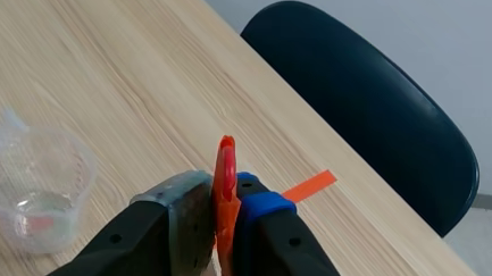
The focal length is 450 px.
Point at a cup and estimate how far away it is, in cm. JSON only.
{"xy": [32, 174], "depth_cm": 45.4}
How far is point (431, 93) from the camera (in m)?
1.21
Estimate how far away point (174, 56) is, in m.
0.63
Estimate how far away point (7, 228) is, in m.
0.37
